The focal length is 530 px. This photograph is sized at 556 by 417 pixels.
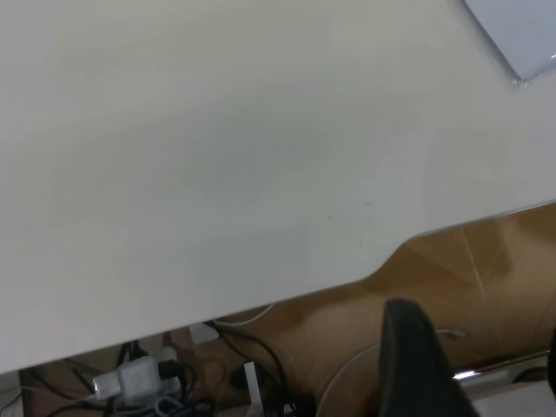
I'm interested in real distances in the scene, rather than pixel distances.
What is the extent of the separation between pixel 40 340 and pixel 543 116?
0.462 metres

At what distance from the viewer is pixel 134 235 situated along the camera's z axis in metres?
0.451

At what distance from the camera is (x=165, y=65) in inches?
18.88

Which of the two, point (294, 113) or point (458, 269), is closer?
point (294, 113)

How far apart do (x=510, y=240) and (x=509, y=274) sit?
82 millimetres

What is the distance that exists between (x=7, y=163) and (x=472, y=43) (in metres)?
0.421

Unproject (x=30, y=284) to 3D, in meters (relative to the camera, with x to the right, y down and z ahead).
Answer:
(-0.209, 0.058, 0.445)

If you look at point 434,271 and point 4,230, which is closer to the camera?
point 4,230

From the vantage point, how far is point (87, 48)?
1.588 feet

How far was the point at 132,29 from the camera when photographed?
0.486 m

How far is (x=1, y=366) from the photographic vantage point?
43.2 centimetres

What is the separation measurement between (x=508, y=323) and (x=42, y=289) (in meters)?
1.116

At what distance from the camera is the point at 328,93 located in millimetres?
472

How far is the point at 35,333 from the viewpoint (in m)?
0.437

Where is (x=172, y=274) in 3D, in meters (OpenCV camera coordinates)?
(-0.093, 0.050, 0.444)

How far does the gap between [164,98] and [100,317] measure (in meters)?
0.196

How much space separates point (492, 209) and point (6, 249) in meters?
0.409

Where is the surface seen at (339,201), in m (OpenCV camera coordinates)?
(0.047, -0.012, 0.453)

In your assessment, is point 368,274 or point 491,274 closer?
point 368,274

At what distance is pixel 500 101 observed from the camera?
46.7 centimetres

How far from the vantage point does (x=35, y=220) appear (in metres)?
0.455
